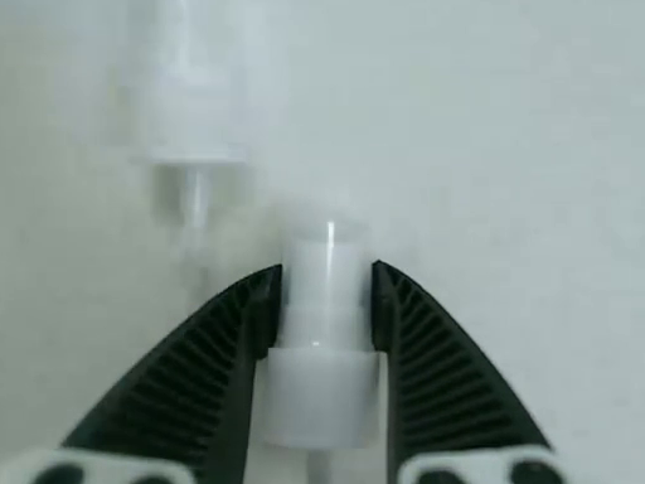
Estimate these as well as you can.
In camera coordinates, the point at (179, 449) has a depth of 0.088 m.
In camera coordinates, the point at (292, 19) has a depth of 0.140 m.
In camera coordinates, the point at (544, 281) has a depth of 0.147 m.
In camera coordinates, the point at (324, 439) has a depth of 0.128 m.
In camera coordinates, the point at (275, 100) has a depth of 0.142 m.
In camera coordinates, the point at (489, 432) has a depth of 0.087 m.
